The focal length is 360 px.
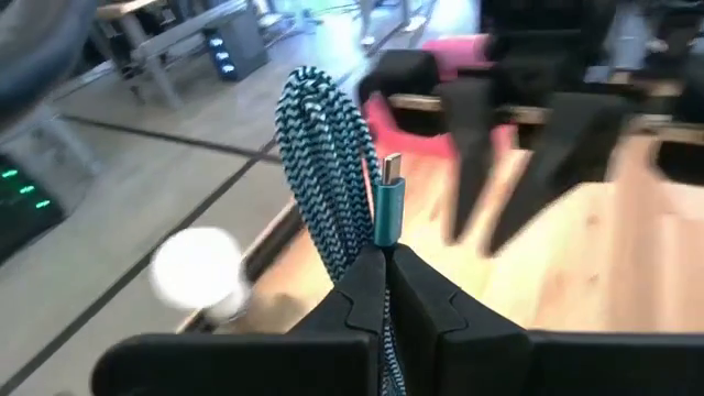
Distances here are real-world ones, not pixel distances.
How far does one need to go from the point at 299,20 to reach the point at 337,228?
4.709 meters

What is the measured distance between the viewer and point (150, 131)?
2.859m

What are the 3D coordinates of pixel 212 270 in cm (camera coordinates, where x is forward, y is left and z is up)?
(25.3, 10.1, -4.9)

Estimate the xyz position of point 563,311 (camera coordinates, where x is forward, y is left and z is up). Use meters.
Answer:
(0.303, -0.180, -0.095)

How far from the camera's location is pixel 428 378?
0.215 ft

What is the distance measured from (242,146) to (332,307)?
2.421 metres

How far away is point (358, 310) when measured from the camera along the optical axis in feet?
0.215

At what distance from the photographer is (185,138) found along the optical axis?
8.643 ft

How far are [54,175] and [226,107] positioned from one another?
1.252 meters

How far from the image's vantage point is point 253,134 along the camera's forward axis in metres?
2.449

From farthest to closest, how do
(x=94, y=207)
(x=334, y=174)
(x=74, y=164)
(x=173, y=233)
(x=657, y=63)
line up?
(x=74, y=164) > (x=94, y=207) > (x=173, y=233) > (x=657, y=63) > (x=334, y=174)

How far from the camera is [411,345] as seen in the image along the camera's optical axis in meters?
0.076

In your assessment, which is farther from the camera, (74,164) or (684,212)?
(74,164)

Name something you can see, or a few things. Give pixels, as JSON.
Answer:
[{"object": "looped cable", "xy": [326, 157]}]

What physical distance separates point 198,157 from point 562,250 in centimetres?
239.5

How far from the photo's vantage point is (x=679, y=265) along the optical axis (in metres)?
0.310

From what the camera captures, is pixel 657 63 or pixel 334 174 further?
pixel 657 63

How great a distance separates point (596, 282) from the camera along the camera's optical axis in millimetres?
316
